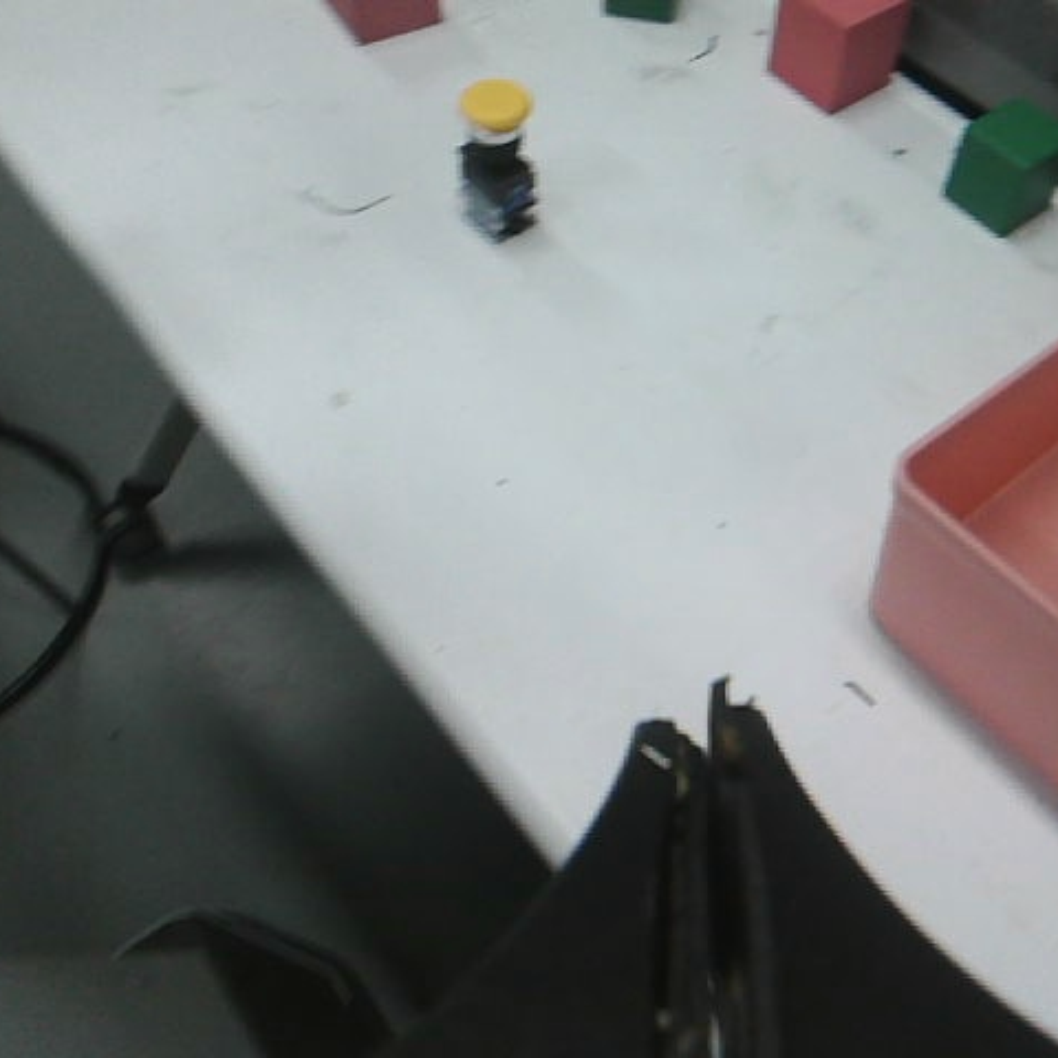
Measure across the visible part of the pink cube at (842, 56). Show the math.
True size ~ 7.9 cm
Edges: (772, 56), (898, 56)
Size in the image = 898 - 772 = 126 px
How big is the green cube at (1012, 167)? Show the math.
True size ~ 6.2 cm
Edges: (961, 138), (1053, 191)
Size in the image = sqrt((1053 - 961)**2 + (191 - 138)**2) = 106 px
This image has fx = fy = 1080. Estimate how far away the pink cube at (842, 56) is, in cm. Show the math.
Distance = focal length * true size / size in the image = 1080 * 7.9 / 126 = 67.7 cm
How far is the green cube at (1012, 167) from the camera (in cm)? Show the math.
Distance = focal length * true size / size in the image = 1080 * 6.2 / 106 = 63.2 cm
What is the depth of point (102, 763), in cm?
115.9
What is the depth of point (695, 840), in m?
0.091
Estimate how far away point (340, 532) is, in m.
0.487
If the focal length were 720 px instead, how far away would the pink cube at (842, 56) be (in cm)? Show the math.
Distance = focal length * true size / size in the image = 720 * 7.9 / 126 = 45.1 cm
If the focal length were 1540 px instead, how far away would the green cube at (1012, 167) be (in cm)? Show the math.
Distance = focal length * true size / size in the image = 1540 * 6.2 / 106 = 90.1 cm
